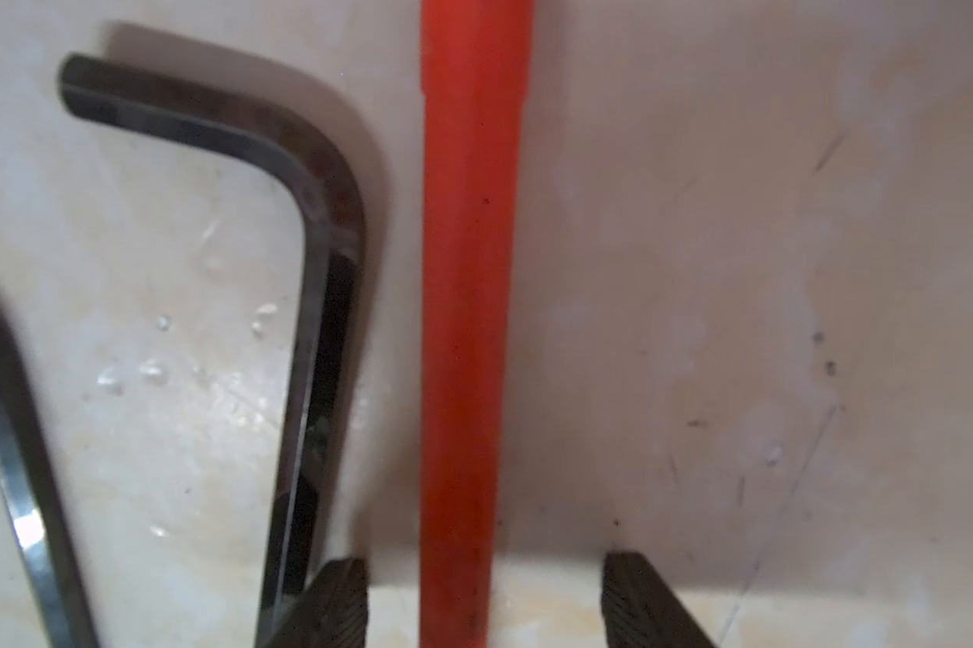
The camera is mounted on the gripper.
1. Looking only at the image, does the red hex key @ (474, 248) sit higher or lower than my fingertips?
higher
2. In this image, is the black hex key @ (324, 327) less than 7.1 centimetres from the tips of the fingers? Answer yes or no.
yes
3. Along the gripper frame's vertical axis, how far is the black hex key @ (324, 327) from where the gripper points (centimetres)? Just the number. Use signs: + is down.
-4.6
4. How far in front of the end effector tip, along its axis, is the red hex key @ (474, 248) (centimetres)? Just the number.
0.6
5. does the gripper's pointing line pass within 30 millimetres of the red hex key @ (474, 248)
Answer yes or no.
no
